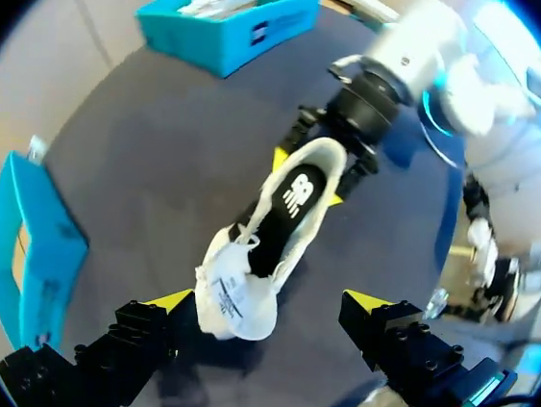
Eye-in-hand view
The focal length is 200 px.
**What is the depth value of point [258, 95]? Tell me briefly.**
Measured from the camera, point [258, 95] is 351mm away.

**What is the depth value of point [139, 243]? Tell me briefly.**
Measured from the camera, point [139, 243] is 271mm away.

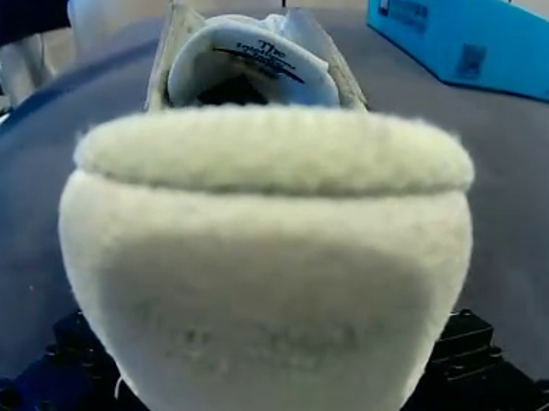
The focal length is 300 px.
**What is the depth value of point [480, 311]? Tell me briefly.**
Measured from the camera, point [480, 311] is 126mm away.

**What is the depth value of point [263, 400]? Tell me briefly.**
Measured from the camera, point [263, 400] is 51mm away.

